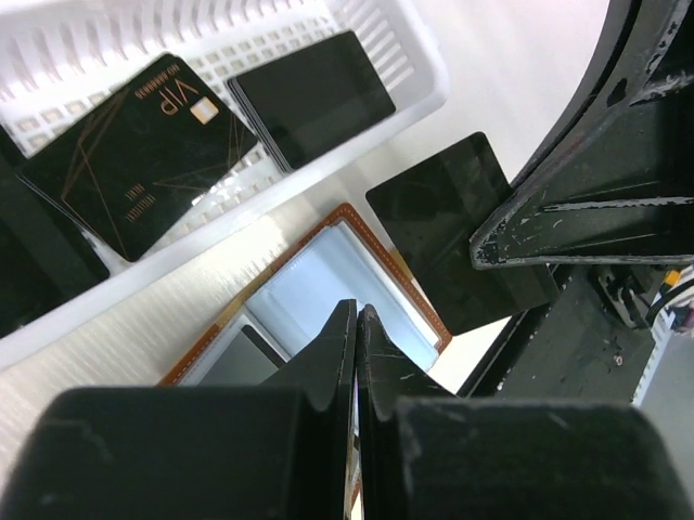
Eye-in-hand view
- camera depth of point 303,62: 22.7 cm
- camera depth of point 359,176: 24.4 cm
- camera depth of point 515,115: 32.1 cm
- camera depth of point 662,159: 14.7 cm
- camera depth of point 562,29: 36.8 cm
- camera depth of point 388,148: 25.7 cm
